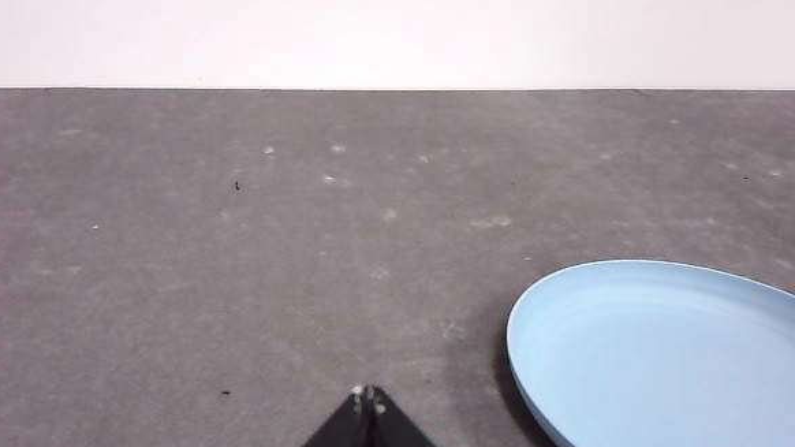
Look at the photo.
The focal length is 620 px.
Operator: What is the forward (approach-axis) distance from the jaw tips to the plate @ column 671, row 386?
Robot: 16.3 cm
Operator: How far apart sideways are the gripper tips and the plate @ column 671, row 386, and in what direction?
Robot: right 15.3 cm
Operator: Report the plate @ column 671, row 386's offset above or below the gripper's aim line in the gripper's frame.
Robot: down 8.7 cm
